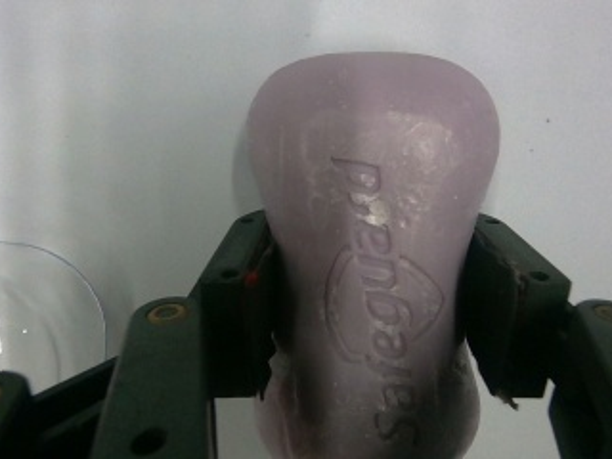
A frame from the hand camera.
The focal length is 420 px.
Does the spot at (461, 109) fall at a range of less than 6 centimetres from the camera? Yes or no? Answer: No
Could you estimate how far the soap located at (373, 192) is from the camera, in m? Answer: 0.074 metres
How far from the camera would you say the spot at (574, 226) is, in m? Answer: 0.107 metres
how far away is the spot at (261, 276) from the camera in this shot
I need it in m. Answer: 0.078 metres
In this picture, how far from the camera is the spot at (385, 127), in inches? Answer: 2.9 inches
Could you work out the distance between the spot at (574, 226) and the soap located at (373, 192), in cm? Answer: 6.9 centimetres
